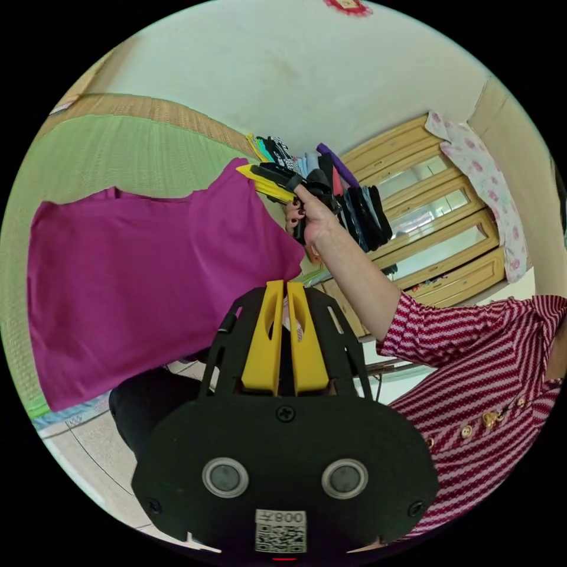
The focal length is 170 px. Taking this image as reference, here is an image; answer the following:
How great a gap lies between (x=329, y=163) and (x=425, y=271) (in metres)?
1.39

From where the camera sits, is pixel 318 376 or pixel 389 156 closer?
pixel 318 376

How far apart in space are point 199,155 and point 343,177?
1.25 m

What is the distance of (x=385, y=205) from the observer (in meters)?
1.44

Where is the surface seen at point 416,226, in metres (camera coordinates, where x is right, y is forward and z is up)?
(1.380, 1.347, 0.654)

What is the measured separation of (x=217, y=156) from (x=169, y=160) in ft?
0.92

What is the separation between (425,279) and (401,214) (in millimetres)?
718

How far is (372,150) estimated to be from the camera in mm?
1280

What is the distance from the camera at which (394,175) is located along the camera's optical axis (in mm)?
1262

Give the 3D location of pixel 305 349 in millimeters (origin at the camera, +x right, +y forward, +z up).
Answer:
(10, 76, -29)

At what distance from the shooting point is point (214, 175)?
530mm

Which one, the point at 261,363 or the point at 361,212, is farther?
the point at 361,212

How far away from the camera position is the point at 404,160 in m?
1.14

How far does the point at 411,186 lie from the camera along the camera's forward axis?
1225 mm

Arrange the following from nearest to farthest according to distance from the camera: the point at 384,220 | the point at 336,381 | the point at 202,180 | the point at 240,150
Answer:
1. the point at 336,381
2. the point at 202,180
3. the point at 240,150
4. the point at 384,220

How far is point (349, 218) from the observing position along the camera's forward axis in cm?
115.6

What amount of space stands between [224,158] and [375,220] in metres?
1.09

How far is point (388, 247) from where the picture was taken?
155.1cm

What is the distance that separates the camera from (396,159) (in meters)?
1.18

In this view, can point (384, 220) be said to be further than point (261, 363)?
Yes

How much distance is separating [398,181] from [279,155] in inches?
52.82

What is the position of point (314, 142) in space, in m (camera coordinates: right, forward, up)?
(0.271, 1.183, 1.370)

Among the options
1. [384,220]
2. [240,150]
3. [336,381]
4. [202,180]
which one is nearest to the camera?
[336,381]
